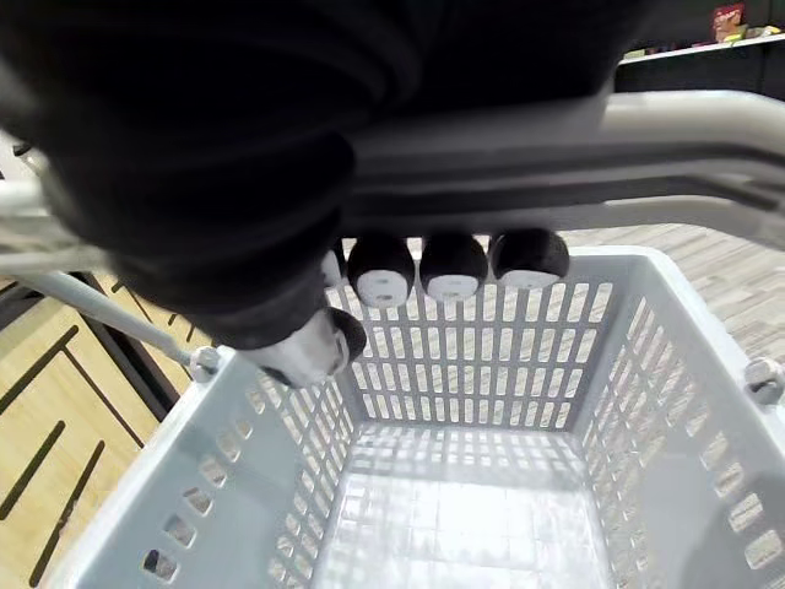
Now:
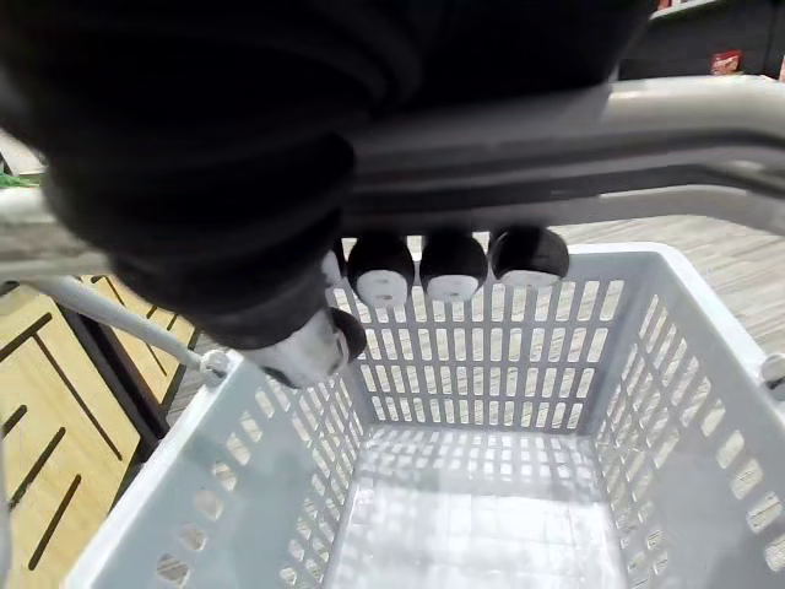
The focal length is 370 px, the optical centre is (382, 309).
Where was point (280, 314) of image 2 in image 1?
on the gripper
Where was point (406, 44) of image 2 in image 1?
on the gripper
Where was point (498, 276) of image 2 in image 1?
on the gripper
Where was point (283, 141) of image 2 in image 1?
on the gripper
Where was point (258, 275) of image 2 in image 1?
on the gripper
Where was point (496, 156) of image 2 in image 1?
on the gripper
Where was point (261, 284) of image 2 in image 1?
on the gripper
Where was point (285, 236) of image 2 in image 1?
on the gripper
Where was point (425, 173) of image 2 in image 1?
on the gripper
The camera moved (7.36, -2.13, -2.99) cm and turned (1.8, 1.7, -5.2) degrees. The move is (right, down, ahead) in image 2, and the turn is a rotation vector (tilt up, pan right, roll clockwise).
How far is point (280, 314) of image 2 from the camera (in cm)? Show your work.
Match in image 1: it moves with the camera, so can't triangulate
Depth by eye ≈ 6.7 cm
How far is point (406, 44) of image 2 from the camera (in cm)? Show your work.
Match in image 1: it moves with the camera, so can't triangulate
Depth by eye ≈ 5.0 cm
